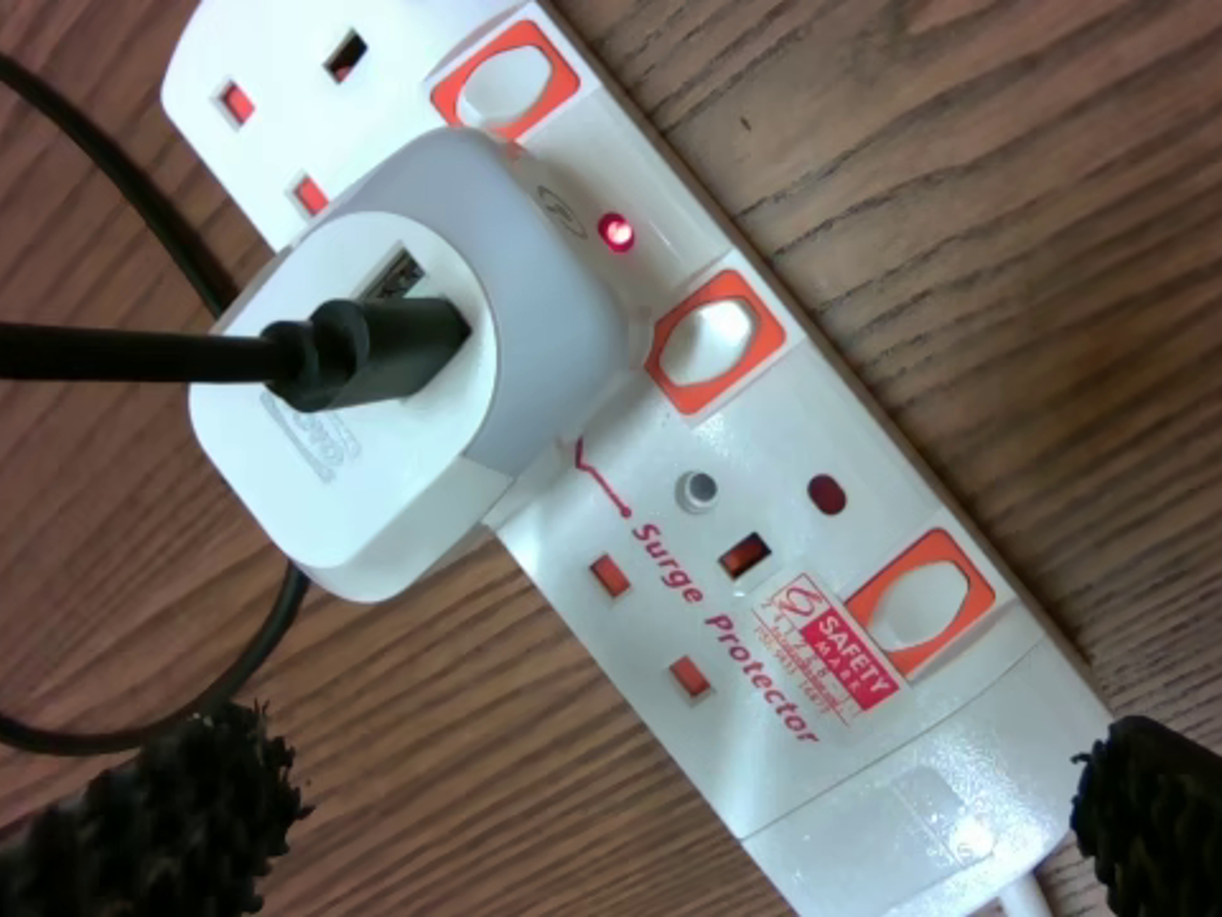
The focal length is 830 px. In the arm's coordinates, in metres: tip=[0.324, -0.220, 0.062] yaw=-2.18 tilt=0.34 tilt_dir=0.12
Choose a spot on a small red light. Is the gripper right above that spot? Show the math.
Small red light: pixel (617, 230)
Spot straight below the gripper: (764, 618)
Offset right in the image ≈ -0.025 m
Offset up in the image ≈ 0.063 m
Image right, in the arm's axes = (cos(yaw), sin(yaw)) = (cos(-2.18), sin(-2.18)) = (-0.572, -0.820)
Image up, in the arm's axes = (-sin(yaw), cos(yaw)) = (0.820, -0.572)
Move = offset right · image right + offset up · image up = -0.025 · (-0.572, -0.820) + 0.063 · (0.820, -0.572) = (0.066, -0.016) m
Target = tip + move = (0.324, -0.220) + (0.066, -0.016) = (0.390, -0.236) m
Distance to move = √(0.066² + (-0.016)²) = 0.068 m
Lined up (within 0.02 m)? 0.068 ≥ 0.02, so no
